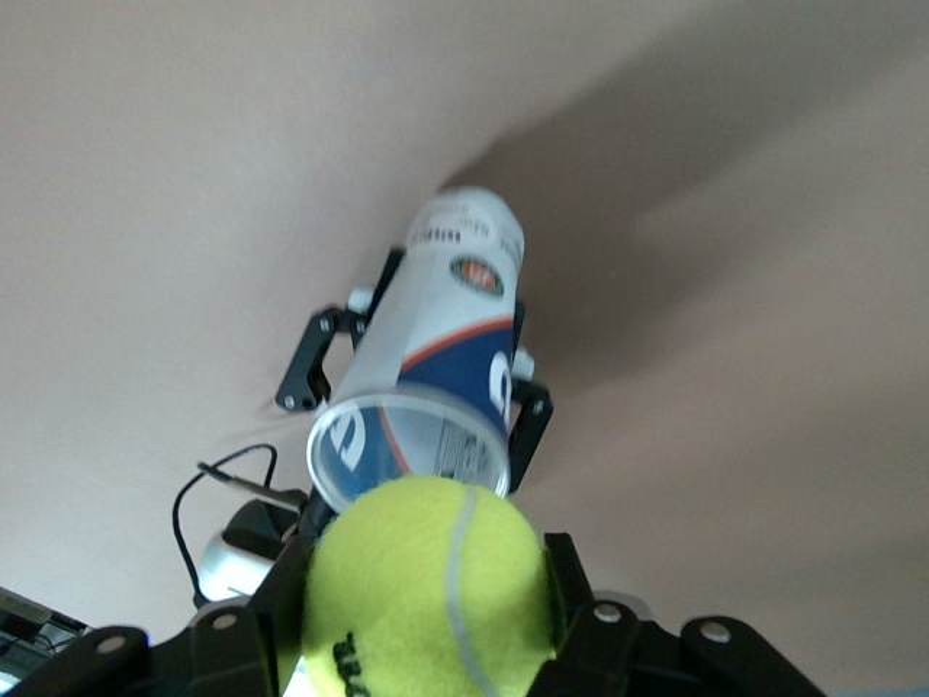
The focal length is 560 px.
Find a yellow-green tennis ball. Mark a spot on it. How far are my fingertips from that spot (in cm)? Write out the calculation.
Where the fingertips would meet: at (431, 555), depth ≈ 16.4 cm
Yellow-green tennis ball: at (427, 587), depth ≈ 11.6 cm
Forward = object depth − fingertip depth = 11.6 − 16.4 = -4.8 cm
Right of the fingertips ≈ 0.2 cm
Down from the fingertips ≈ -1.1 cm
Distance = √(forward² + right² + down²) = √((-4.8)² + 0.2² + (-1.1)²) = 4.9 cm
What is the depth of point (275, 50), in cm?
32.0
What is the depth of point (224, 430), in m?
0.579
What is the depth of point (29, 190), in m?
0.417
